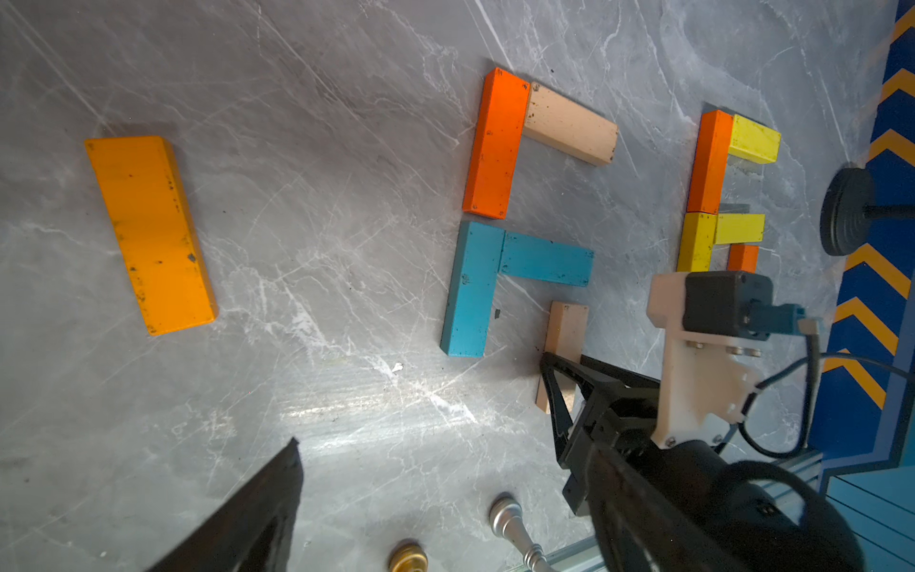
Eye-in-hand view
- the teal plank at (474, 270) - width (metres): 0.033
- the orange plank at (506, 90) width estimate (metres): 0.031
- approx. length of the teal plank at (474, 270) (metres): 0.088
